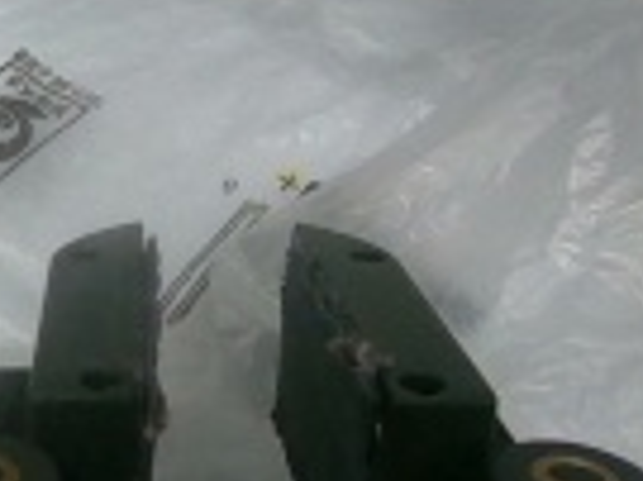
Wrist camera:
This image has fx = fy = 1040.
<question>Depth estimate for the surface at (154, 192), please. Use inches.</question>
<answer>5.6</answer>
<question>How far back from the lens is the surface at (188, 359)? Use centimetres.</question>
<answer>11.3</answer>
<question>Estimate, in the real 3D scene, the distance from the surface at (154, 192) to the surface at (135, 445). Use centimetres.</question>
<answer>7.2</answer>
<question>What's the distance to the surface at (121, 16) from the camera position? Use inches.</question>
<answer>6.3</answer>
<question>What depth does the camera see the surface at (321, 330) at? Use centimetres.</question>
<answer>8.9</answer>
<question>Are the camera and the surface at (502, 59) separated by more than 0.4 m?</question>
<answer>No</answer>
